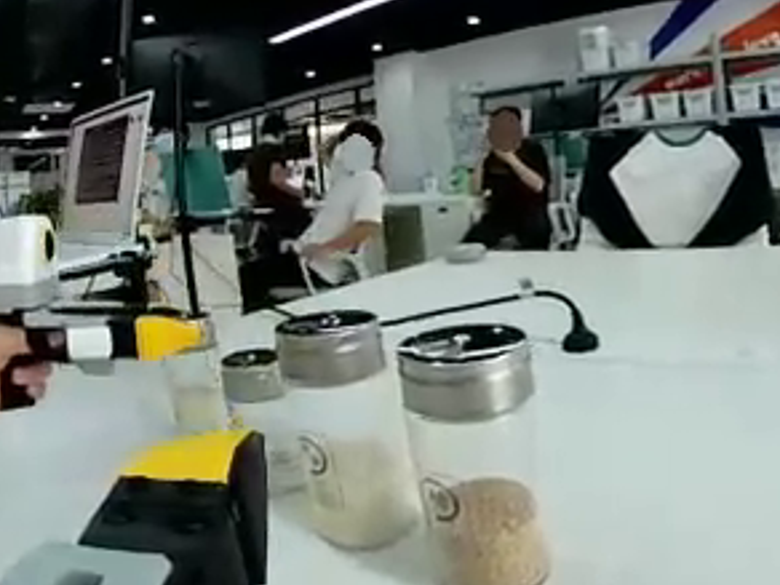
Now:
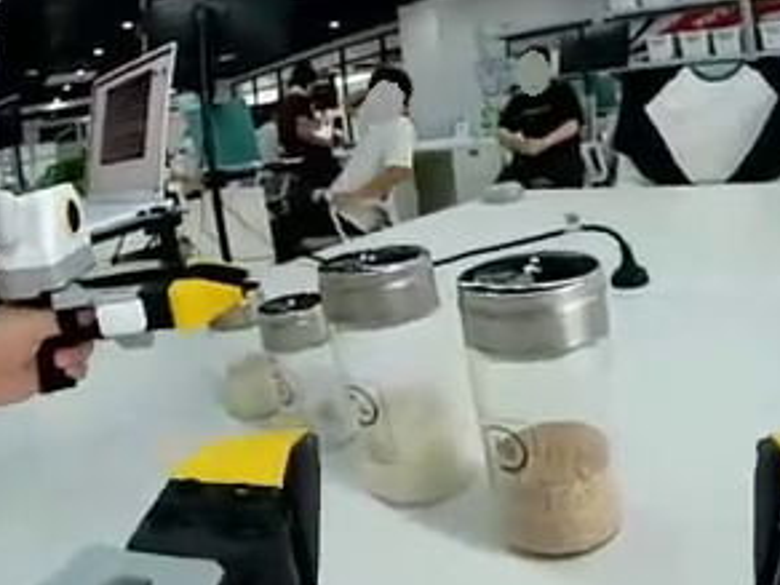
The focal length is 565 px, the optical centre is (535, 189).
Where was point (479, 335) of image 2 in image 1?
[415, 398]
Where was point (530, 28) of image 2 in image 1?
[503, 86]
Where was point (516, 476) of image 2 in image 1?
[449, 526]
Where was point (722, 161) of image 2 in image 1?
[684, 225]
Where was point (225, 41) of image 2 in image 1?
[201, 87]
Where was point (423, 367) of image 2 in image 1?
[368, 423]
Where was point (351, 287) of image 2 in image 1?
[304, 348]
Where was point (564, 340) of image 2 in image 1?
[492, 406]
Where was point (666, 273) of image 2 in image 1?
[616, 337]
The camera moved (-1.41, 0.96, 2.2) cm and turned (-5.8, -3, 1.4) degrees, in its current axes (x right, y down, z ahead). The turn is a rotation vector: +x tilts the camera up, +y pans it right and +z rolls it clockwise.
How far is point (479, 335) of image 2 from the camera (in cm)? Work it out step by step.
Match in image 1: (415, 398)
Lens distortion: too large to triangulate
Estimated depth ~ 18.6 cm
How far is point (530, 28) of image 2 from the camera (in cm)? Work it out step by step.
Match in image 1: (503, 86)
Lens distortion: small
Without the rotation = (503, 86) rotated by (5.8, 3, -1.4) degrees = (529, 26)
Shift in y = 26 - 28 = -2 px, too small to triangulate
Estimated depth ~ 563.0 cm
